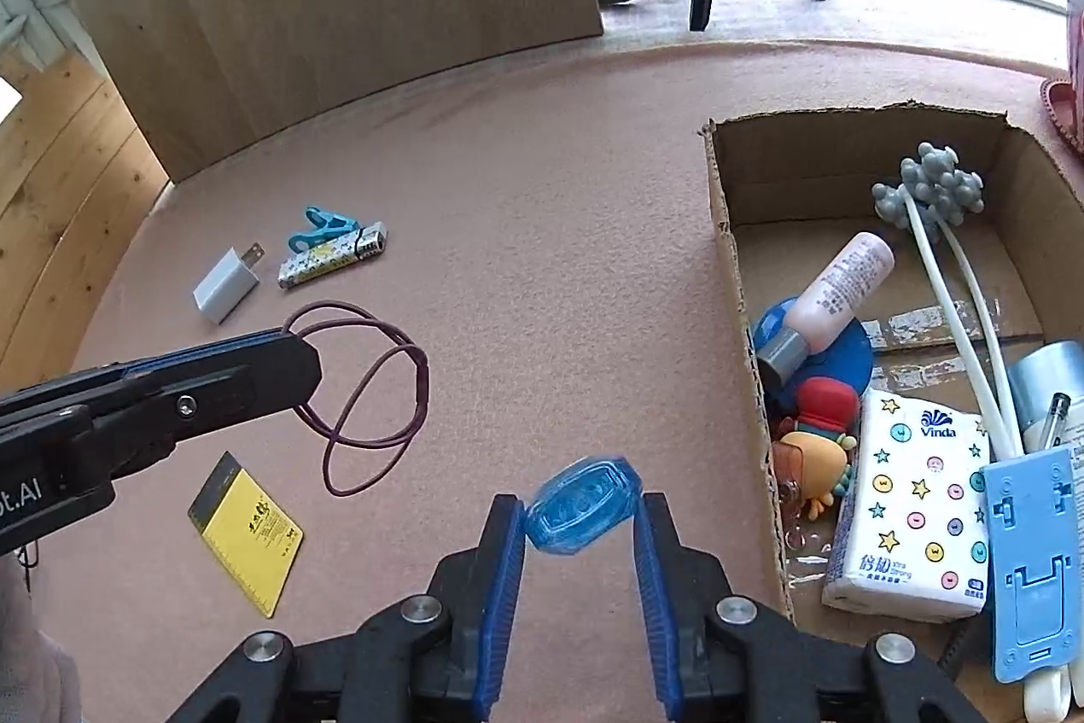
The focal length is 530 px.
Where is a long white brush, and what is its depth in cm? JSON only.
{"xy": [945, 298], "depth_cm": 16.1}
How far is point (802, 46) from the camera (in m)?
0.313
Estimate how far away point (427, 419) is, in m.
0.238
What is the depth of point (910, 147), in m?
0.191
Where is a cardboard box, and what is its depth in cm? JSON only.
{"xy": [733, 260], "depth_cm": 16.1}
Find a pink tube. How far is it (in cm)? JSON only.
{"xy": [840, 286], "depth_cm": 17.2}
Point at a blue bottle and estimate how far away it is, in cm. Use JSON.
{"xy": [585, 505], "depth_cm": 10.7}
